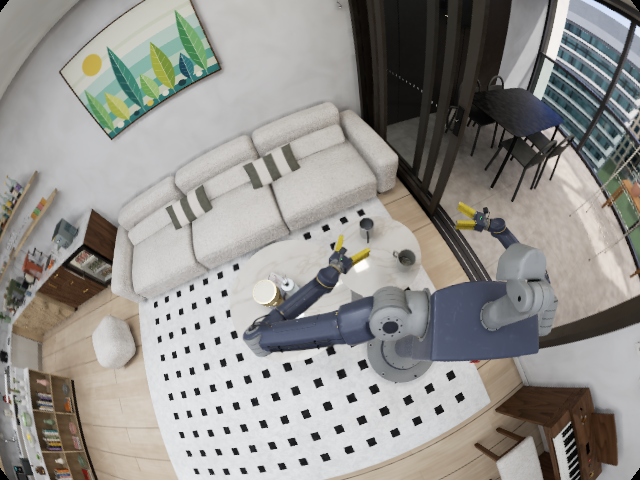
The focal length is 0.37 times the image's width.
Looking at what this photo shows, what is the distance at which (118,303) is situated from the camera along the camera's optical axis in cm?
224.3

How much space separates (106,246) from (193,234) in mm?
1317

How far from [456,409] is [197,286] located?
8.458 feet

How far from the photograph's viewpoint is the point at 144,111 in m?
1.460

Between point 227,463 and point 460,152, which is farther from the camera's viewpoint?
point 460,152

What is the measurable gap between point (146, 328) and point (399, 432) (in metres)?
2.662

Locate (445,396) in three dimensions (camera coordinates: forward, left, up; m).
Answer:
(1.338, -0.948, -1.182)

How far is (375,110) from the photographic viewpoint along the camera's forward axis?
222.9 centimetres

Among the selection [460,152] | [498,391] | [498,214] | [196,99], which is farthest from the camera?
[460,152]

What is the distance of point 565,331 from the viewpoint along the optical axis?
80.0 centimetres

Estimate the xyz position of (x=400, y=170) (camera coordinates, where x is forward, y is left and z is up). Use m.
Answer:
(2.280, -0.832, 0.718)

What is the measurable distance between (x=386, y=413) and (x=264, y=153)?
251.6cm

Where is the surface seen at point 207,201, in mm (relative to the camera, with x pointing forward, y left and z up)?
(2092, 1087, 372)

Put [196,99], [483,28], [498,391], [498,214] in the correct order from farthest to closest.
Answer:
1. [498,214]
2. [196,99]
3. [498,391]
4. [483,28]

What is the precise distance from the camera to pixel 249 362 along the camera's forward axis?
1.728 m

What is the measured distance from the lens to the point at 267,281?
4.172ft

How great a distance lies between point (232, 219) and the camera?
200.8 centimetres

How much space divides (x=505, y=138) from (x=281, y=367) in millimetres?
3876

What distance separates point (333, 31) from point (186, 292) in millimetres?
2912

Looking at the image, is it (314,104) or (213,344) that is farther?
(314,104)

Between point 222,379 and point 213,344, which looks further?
point 213,344

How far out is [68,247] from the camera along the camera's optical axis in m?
1.657

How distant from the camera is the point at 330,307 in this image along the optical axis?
140.1 centimetres
